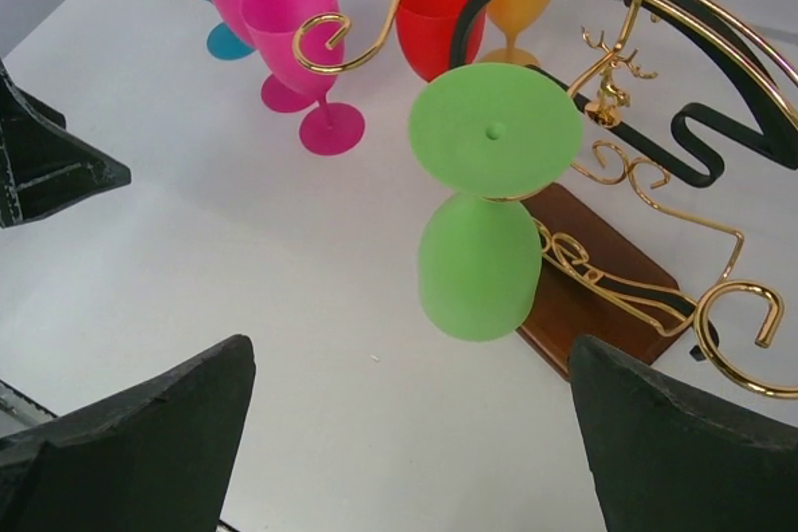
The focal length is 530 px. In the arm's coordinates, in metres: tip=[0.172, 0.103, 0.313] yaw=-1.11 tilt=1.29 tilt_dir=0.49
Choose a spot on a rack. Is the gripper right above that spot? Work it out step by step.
Rack: pixel (680, 123)
Where the gripper would land: (447, 448)
Gap right in the image ≈ 0.132 m
Gap up in the image ≈ 0.139 m
Image right, in the arm's axes = (cos(yaw), sin(yaw)) = (cos(-1.11), sin(-1.11)) = (0.445, -0.896)
Image up, in the arm's axes = (-sin(yaw), cos(yaw)) = (0.896, 0.445)
Move = gap right * image right + gap up * image up = 0.132 * (0.445, -0.896) + 0.139 * (0.896, 0.445) = (0.183, -0.056) m
Target = tip + move = (0.172, 0.103) + (0.183, -0.056) = (0.355, 0.047) m
Distance to move = sqrt(0.183^2 + (-0.056)^2) = 0.191 m
Lined up (within 0.02 m)? 0.191 >= 0.02, so no
